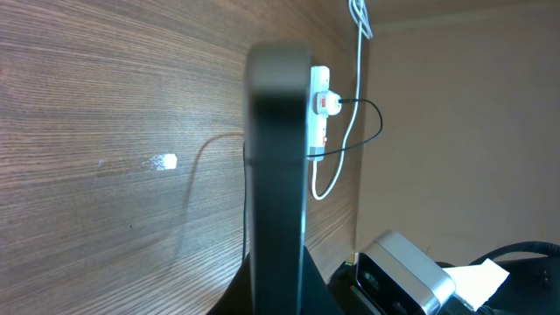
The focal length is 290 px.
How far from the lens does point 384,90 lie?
2.975 feet

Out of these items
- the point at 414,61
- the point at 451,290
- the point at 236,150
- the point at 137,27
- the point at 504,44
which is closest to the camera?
the point at 451,290

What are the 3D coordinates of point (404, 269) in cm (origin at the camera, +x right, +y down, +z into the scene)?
(6.1, 5.5, 13.8)

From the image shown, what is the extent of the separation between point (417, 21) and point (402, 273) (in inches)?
35.83

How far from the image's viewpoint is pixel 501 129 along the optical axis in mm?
751

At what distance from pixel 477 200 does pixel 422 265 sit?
32.32 inches

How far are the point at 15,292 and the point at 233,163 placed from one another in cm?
26.7

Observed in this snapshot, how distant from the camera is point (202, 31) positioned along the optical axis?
357 mm

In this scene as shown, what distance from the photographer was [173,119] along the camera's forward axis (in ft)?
1.10

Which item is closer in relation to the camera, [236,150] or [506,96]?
[236,150]

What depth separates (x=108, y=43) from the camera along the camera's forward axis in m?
0.27

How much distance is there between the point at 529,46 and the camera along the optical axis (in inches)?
27.87

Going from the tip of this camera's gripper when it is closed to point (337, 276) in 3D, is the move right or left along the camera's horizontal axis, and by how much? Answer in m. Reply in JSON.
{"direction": "right", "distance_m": 0.041}

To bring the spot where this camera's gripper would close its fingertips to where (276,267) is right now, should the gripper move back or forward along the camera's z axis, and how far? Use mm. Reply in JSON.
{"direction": "back", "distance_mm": 38}

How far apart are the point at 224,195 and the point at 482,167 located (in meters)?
0.74

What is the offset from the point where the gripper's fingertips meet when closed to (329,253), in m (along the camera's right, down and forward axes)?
(0.140, 0.237, 0.712)

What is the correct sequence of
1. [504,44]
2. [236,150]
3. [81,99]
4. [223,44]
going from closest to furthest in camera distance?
[81,99] → [223,44] → [236,150] → [504,44]

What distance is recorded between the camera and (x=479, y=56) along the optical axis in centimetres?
76.4

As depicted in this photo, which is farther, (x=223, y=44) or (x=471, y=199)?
(x=471, y=199)

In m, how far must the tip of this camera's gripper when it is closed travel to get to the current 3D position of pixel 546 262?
0.19

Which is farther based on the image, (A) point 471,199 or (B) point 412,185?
(B) point 412,185

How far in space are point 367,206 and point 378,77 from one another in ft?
1.41

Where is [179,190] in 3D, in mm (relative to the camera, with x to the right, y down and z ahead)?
(-125, 40, 351)

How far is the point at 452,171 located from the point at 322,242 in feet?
1.44

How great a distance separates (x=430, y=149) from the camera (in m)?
0.85

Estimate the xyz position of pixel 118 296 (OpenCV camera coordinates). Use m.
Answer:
(-0.172, 0.146, 0.298)

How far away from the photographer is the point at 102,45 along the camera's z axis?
10.32 inches
